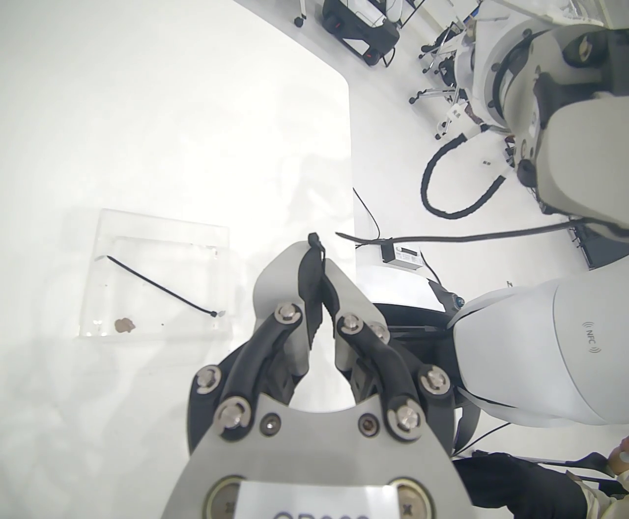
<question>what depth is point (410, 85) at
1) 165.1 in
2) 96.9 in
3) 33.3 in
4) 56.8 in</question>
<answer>2)</answer>
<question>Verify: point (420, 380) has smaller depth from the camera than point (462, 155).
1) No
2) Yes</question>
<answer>2)</answer>
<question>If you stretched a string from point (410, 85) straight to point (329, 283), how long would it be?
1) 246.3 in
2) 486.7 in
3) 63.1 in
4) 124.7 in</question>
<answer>4)</answer>
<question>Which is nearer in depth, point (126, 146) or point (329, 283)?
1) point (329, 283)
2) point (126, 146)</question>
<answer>1)</answer>
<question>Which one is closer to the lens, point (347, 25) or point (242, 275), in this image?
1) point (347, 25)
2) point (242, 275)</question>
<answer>2)</answer>
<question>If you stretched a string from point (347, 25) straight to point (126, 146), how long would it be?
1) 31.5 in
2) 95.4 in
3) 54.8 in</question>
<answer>2)</answer>
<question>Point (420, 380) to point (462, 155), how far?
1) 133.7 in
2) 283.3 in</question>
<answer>1)</answer>
